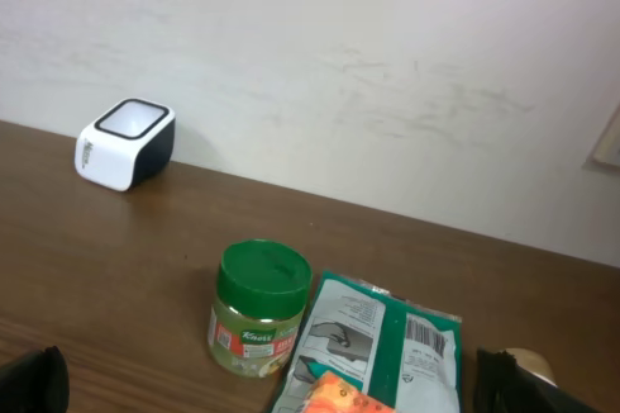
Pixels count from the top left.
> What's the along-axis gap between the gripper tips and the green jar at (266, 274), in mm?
166 mm
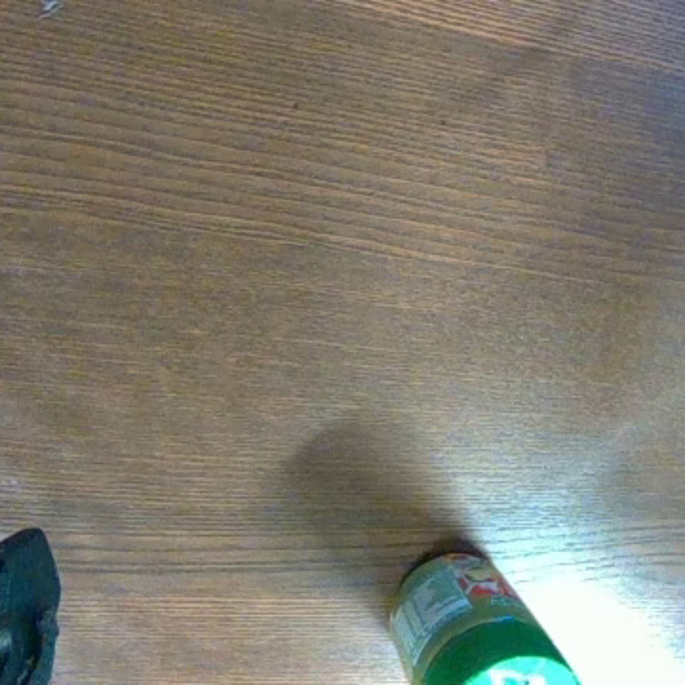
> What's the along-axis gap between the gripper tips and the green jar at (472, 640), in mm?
106 mm
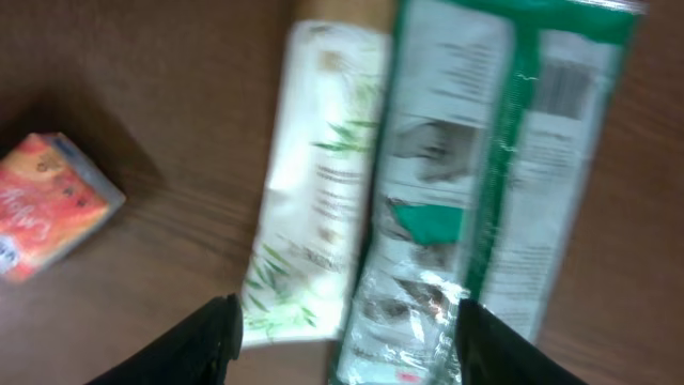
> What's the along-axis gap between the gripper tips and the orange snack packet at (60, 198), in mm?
90 mm
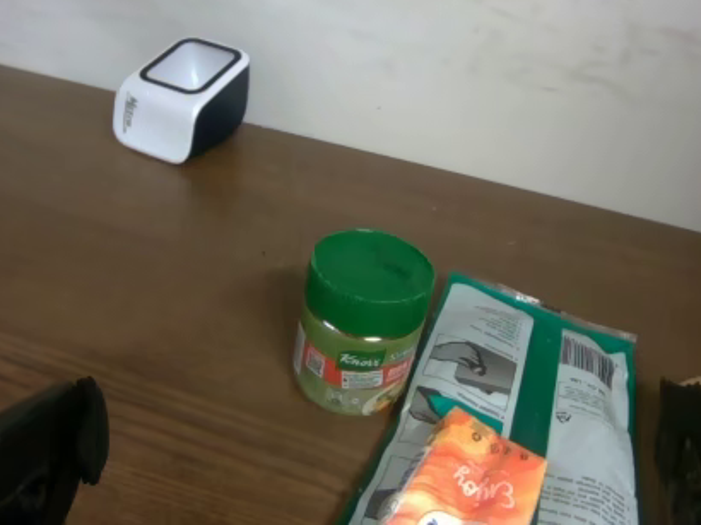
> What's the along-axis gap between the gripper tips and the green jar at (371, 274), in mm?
167 mm
